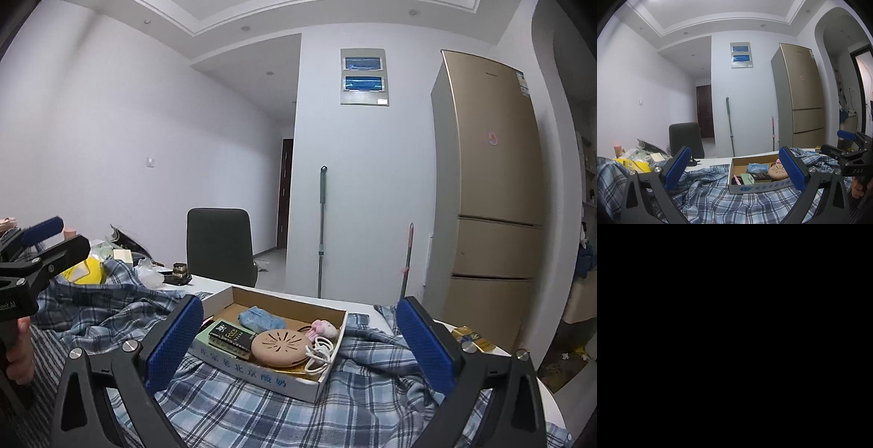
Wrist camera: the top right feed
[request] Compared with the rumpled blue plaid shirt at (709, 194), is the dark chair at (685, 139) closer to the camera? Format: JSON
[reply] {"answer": false}
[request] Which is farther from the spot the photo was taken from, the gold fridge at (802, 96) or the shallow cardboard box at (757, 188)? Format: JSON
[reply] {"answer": "gold fridge"}
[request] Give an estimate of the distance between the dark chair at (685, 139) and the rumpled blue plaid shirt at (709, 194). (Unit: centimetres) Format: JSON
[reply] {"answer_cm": 89.4}
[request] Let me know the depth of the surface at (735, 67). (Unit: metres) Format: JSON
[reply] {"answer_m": 1.486}
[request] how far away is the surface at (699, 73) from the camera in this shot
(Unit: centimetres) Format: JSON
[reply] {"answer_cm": 347.9}
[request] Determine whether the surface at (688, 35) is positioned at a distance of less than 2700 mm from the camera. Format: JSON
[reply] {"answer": true}
